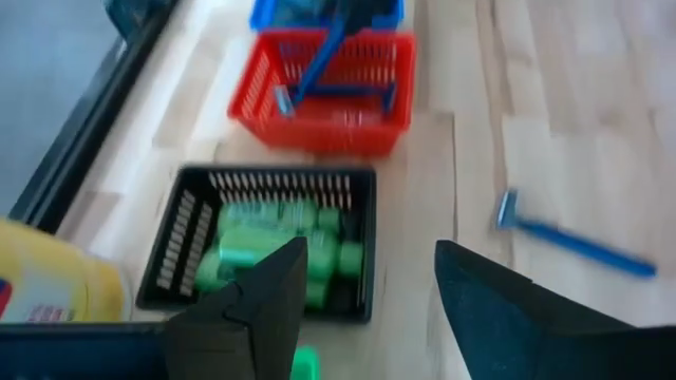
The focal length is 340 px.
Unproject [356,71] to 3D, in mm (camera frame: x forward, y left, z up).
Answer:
(351, -16, 126)

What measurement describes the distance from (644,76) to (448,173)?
22.8cm

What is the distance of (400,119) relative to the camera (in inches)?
11.02

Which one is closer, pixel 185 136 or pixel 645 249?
pixel 645 249

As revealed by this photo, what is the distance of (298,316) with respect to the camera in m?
0.092

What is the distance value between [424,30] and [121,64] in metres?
0.353

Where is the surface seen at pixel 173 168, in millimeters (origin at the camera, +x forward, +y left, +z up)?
(339, 166, 25)

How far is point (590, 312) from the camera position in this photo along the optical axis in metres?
0.062

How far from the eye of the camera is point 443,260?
99 millimetres

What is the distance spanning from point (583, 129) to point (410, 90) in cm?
17.0

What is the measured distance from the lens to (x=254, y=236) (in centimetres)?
23.7

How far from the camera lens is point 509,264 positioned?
261mm

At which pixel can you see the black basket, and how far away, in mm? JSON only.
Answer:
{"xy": [186, 238], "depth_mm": 269}

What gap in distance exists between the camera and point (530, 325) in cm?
6.1

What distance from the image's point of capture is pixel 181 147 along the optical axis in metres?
0.350

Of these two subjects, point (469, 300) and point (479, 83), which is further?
point (479, 83)

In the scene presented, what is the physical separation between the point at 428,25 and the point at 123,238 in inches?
15.05

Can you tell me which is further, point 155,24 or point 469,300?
point 155,24
